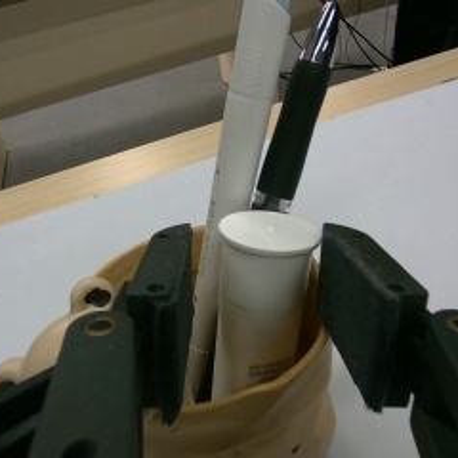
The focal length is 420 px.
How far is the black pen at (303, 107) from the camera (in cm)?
11.4
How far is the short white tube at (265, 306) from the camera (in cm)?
10.0
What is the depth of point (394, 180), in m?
0.271
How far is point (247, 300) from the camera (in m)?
0.093
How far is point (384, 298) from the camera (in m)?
0.070
